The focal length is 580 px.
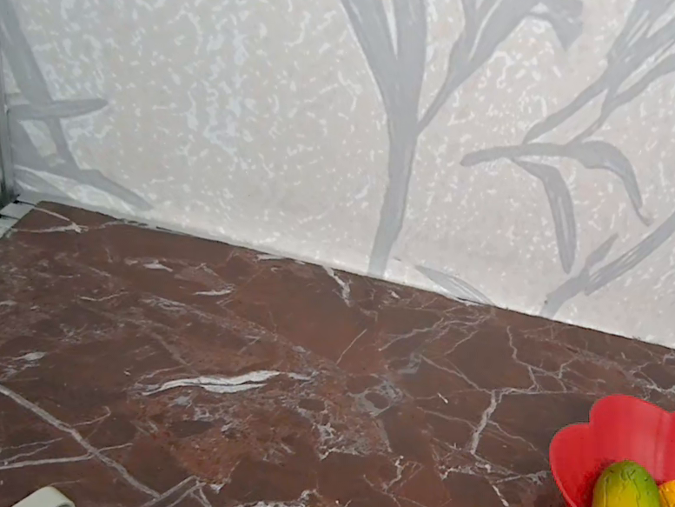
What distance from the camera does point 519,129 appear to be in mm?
572

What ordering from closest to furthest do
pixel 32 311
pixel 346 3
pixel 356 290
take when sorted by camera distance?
1. pixel 32 311
2. pixel 346 3
3. pixel 356 290

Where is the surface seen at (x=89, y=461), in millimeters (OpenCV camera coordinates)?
(-151, 122, 374)

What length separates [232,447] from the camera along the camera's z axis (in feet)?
1.315

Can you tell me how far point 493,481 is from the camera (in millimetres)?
414

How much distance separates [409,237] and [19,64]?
1.294 feet

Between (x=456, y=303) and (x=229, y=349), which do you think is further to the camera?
(x=456, y=303)

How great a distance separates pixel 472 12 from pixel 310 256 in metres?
0.278

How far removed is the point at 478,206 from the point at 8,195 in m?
0.475

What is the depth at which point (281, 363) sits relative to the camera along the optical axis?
0.481 metres

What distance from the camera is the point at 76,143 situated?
0.628m

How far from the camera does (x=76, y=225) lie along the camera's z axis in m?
0.588

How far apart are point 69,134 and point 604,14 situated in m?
0.515

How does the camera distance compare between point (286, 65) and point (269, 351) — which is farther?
point (286, 65)

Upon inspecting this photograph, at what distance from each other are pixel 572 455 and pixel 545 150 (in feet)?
0.982

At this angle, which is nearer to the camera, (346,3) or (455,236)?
(346,3)

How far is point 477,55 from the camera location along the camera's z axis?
54.9cm

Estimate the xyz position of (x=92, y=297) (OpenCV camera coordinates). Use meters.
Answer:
(-0.195, 0.037, 0.504)

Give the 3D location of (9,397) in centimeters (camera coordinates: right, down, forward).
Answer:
(-21.1, 9.1, 40.6)

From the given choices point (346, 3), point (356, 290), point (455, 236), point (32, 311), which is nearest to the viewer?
point (32, 311)

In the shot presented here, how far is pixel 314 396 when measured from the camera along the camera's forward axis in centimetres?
45.5

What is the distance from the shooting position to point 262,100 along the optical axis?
590 millimetres

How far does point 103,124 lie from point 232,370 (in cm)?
28.9
